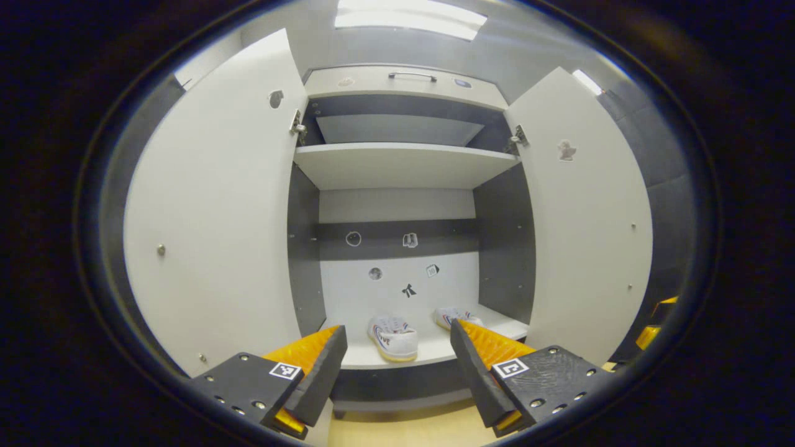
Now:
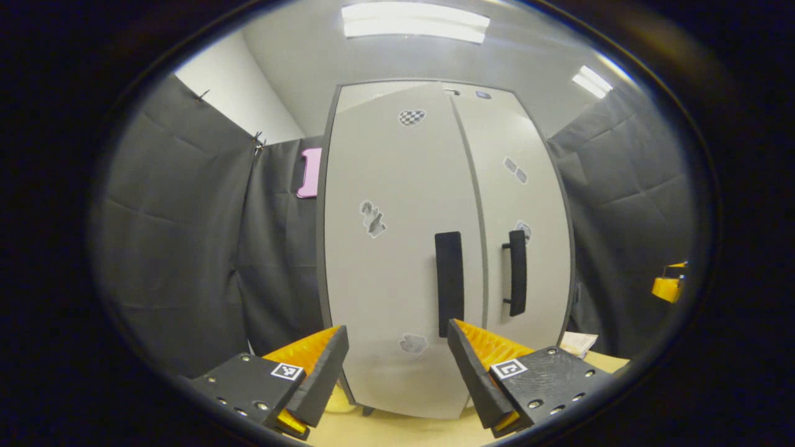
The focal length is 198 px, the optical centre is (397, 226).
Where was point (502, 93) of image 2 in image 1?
[483, 83]
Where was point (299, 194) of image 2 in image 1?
hidden
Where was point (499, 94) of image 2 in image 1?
[479, 83]
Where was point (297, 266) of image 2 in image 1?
hidden
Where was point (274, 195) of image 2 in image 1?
hidden
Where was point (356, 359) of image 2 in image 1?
hidden
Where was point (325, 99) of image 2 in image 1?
hidden
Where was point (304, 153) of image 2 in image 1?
hidden
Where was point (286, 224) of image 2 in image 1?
hidden
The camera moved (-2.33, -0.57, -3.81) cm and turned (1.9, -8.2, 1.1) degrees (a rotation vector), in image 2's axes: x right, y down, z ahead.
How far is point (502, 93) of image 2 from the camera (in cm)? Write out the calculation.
Match in image 1: (483, 83)
Lens distortion: too large to triangulate
Estimated depth ≈ 39.6 cm
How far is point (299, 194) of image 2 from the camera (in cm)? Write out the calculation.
Match in image 1: hidden, so can't triangulate
Estimated depth ≈ 95.4 cm
